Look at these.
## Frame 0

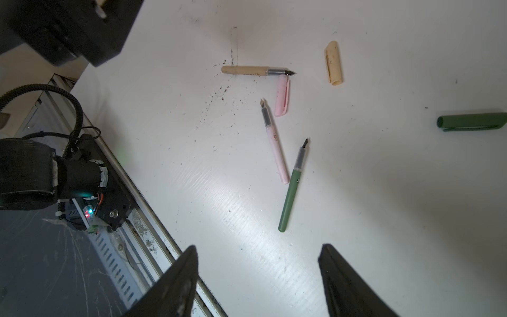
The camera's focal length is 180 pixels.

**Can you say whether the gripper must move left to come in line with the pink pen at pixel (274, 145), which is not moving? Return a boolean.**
false

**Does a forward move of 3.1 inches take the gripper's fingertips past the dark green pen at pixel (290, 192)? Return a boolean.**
false

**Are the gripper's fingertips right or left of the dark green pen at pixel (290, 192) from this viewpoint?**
left

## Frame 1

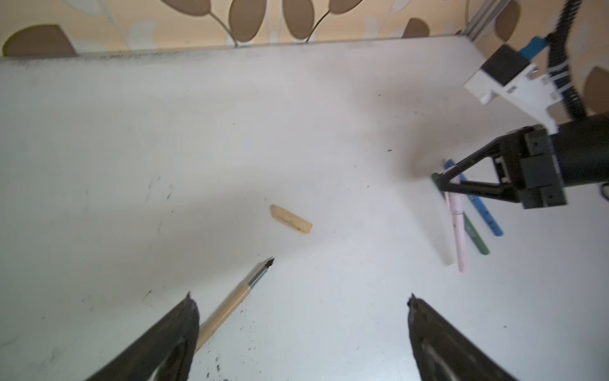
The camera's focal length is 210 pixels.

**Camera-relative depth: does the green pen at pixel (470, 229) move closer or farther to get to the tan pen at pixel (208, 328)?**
closer

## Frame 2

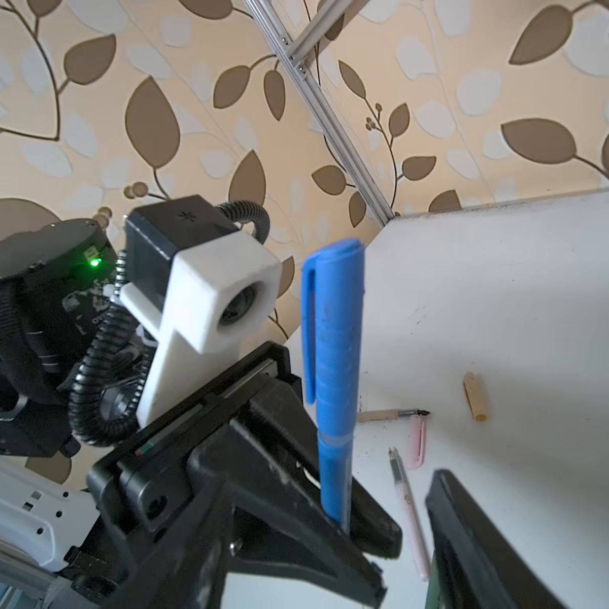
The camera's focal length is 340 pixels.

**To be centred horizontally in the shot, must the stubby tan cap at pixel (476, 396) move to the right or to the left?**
left

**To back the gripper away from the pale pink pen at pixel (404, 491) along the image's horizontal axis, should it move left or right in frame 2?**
left

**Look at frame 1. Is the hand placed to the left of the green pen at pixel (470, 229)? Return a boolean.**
true

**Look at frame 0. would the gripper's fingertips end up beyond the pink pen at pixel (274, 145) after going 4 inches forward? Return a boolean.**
false

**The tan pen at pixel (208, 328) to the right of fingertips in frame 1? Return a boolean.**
false

